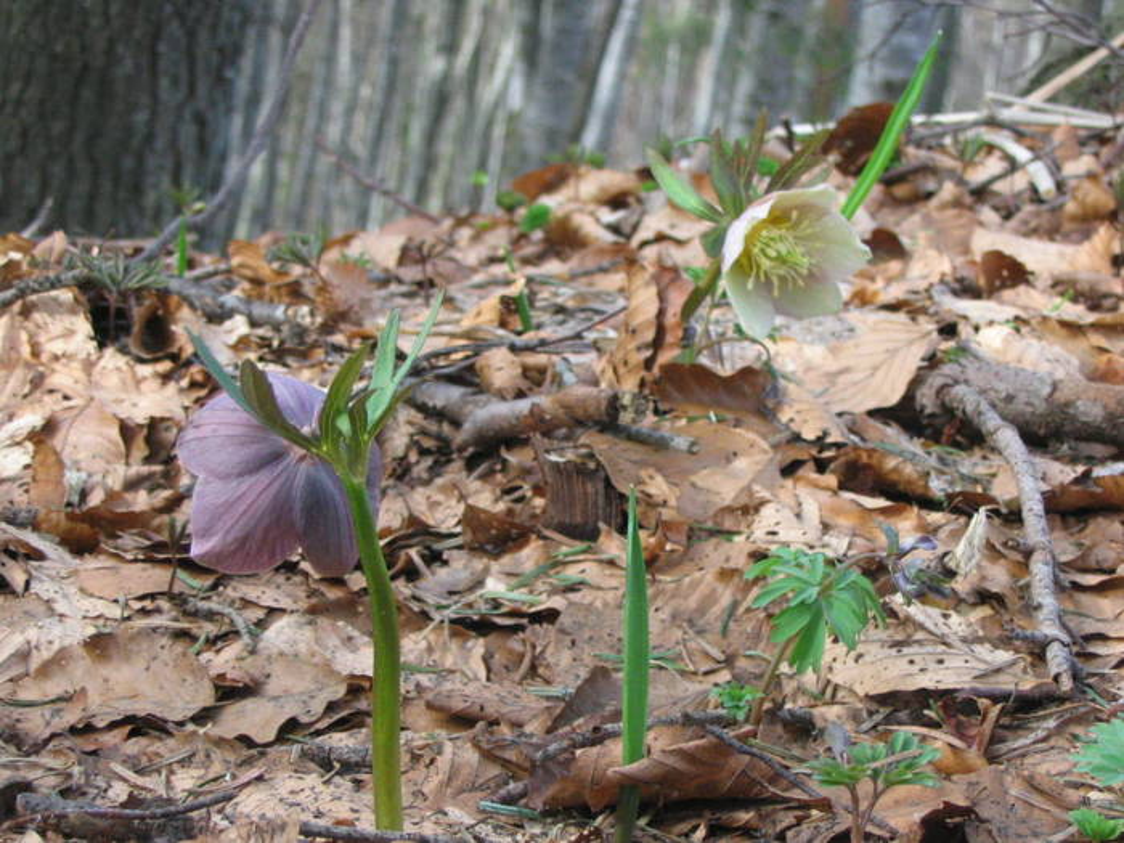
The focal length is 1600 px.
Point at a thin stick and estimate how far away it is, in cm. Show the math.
Position in the image: (1033, 525)
Opposite edges: (972, 387), (1071, 689)
Apparent size = sqrt((1071 - 972)**2 + (689 - 387)**2) = 318 px
True size ~ 12.9 cm
Depth = focal length * true size / apparent size = 1600 * 12.9 / 318 = 64.9 cm
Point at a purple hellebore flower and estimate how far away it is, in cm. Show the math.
Position in the image: (267, 488)
Opposite edges: (203, 408), (338, 575)
Apparent size = sqrt((338 - 203)**2 + (575 - 408)**2) = 215 px
True size ~ 6.2 cm
Depth = focal length * true size / apparent size = 1600 * 6.2 / 215 = 46.1 cm
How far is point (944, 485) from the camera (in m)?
0.722
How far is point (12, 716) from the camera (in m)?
0.550
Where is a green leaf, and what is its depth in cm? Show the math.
Position in the image: (635, 643)
Opposite edges: (631, 761), (635, 492)
Apparent size = sqrt((635 - 631)**2 + (761 - 492)**2) = 269 px
True size ~ 7.8 cm
Depth = focal length * true size / apparent size = 1600 * 7.8 / 269 = 46.4 cm
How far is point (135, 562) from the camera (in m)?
0.661
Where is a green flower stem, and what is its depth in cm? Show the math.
Position in the image: (382, 663)
Opposite edges: (360, 480), (395, 830)
Apparent size = sqrt((395 - 360)**2 + (830 - 480)**2) = 352 px
True size ~ 10.0 cm
Depth = focal length * true size / apparent size = 1600 * 10.0 / 352 = 45.5 cm
